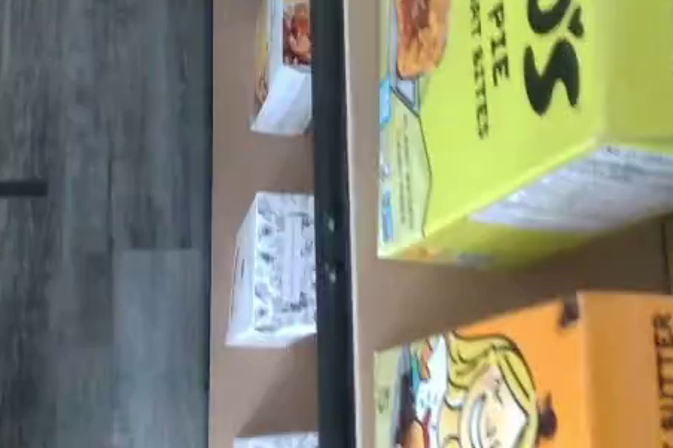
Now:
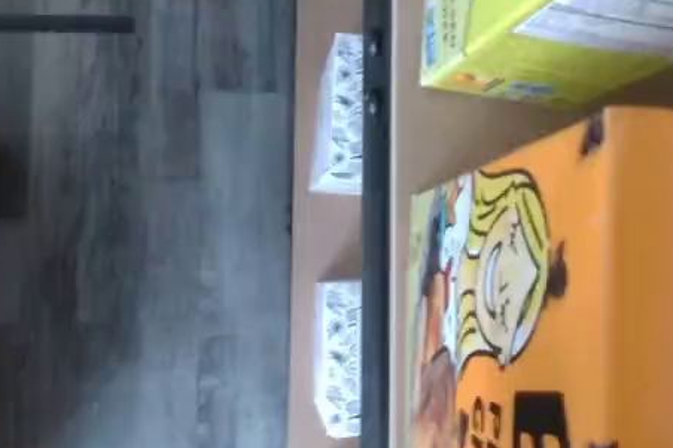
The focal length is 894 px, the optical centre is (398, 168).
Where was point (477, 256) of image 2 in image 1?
[459, 407]
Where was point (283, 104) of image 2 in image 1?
[198, 260]
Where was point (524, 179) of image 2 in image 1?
[504, 343]
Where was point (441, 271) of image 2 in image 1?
[417, 421]
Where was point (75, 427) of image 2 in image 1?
out of view
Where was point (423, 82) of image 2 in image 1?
[380, 254]
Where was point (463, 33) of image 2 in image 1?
[421, 217]
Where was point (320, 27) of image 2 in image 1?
[239, 186]
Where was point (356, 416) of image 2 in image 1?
out of view
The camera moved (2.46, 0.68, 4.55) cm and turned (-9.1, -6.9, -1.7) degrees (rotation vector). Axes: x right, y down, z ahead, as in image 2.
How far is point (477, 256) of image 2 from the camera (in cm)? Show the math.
Match in image 1: (459, 407)
Lens distortion: small
Without the rotation = (459, 407) rotated by (9.1, 6.9, 1.7) degrees = (560, 265)
Parallax in x = 560 - 477 = 83 px
Pixels from centre = 560 - 398 = 162 px
Depth = (focal length * move right - pixels from centre * move ahead) / parallax = (894 * 2.46 - 162 * 4.55) / 83 = (2199.24 - 737.1) / 83 = 1462.14 / 83 = 17.6 cm
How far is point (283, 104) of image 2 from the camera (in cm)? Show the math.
Match in image 1: (198, 260)
Lens distortion: small
Without the rotation = (198, 260) rotated by (9.1, 6.9, 1.7) degrees = (309, 113)
Parallax in x = 309 - 283 = 26 px
Pixels from centre = 309 - 398 = -89 px
Depth = (focal length * move right - pixels from centre * move ahead) / parallax = (894 * 2.46 - (-89) * 4.55) / 26 = (2199.24 - (-404.95)) / 26 = 2604.19 / 26 = 100.2 cm
